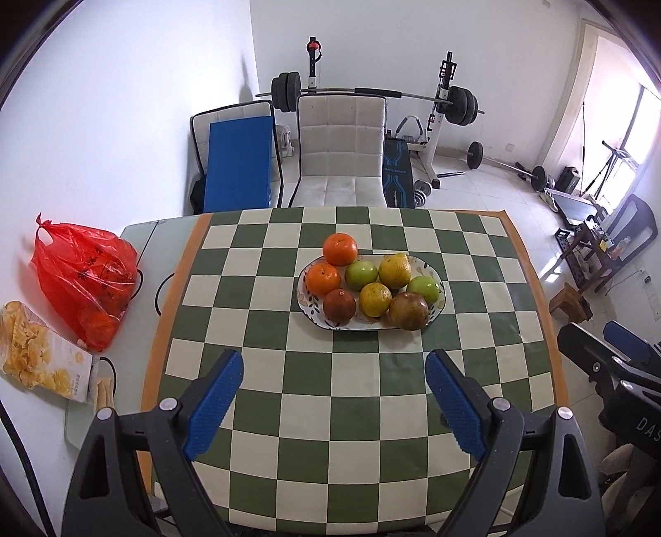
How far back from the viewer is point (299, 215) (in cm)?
59.1

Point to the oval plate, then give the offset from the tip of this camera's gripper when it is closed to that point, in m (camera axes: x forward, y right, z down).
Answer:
(441, 307), offset (0.298, 0.197, 0.013)

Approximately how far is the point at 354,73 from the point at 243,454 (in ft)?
7.49

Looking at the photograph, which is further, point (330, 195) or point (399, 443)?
point (330, 195)

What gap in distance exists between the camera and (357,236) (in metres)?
0.55

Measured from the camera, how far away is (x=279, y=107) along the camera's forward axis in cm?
142.6

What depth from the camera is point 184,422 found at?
65mm

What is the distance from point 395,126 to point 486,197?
1003 mm

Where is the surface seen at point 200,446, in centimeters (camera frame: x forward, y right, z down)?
(6.5, -4.6, 5.8)

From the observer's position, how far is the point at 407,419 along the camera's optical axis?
35.0cm

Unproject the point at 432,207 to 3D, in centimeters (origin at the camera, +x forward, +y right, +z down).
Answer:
(167.1, 71.5, -52.3)

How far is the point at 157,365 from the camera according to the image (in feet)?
1.27

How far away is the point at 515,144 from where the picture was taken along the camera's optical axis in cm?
186.2

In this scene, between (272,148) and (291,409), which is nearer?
(291,409)

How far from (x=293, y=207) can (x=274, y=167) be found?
2.071 ft

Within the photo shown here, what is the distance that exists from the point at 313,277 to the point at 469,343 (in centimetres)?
31.6

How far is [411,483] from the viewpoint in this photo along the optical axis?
0.29 m

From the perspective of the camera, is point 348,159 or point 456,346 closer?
point 456,346
